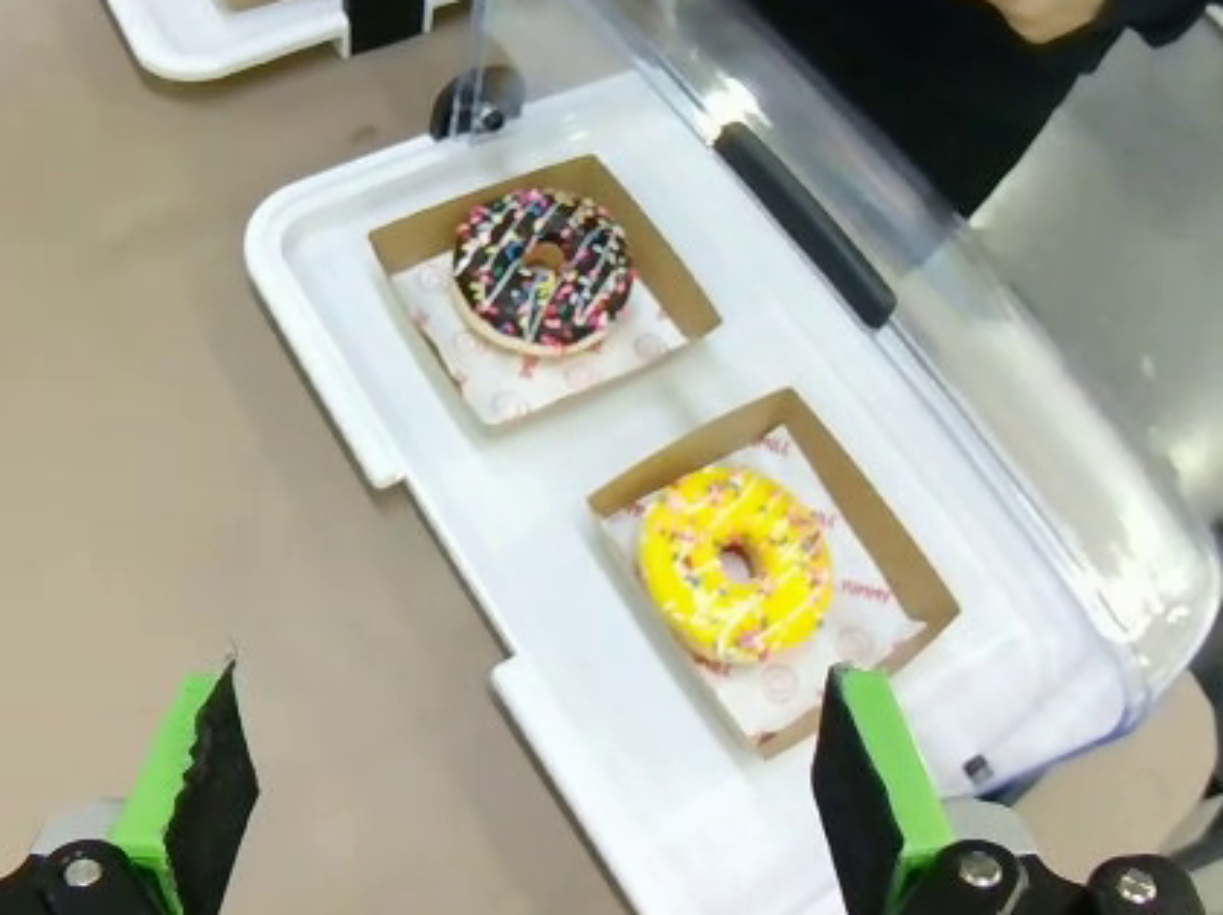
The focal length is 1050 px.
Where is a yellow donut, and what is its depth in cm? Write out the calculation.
Pixel: (724, 509)
Edge pixels: (692, 473), (781, 650)
Size in pixels = √((781 − 692)² + (650 − 473)²) = 198 px
Physical size ≈ 9.0 cm
Distance = focal length × physical size / size in pixels = 1050 × 9.0 / 198 = 47.7 cm
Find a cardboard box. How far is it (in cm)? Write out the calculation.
Pixel: (504, 387)
Edge pixels: (426, 341), (655, 227)
Size in pixels = √((655 − 426)² + (341 − 227)²) = 256 px
Physical size ≈ 13.8 cm
Distance = focal length × physical size / size in pixels = 1050 × 13.8 / 256 = 56.6 cm
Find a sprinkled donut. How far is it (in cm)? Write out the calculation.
Pixel: (544, 277)
Edge pixels: (454, 273), (631, 273)
Size in pixels = 631 − 454 = 177 px
Physical size ≈ 9.0 cm
Distance = focal length × physical size / size in pixels = 1050 × 9.0 / 177 = 53.4 cm
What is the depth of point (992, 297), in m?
0.371
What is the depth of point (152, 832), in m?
0.101
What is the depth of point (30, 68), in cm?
61.0
